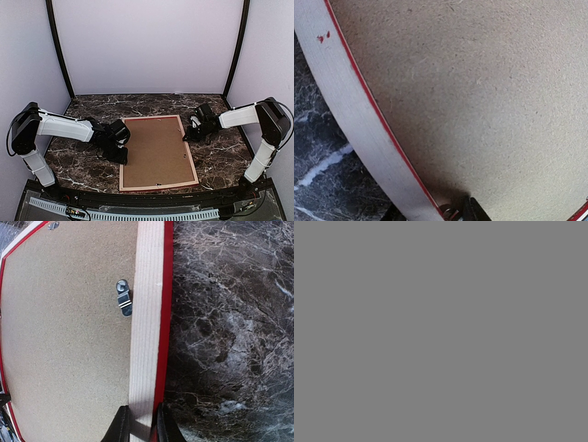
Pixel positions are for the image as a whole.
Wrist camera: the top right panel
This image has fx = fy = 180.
Q: displacement to the small metal clip at pixel 451,213, fingertip origin, gripper axes
Give it in cm. Reply in plain English.
A: 1.0 cm to the right, 0.7 cm down and 0.0 cm back in the gripper frame.
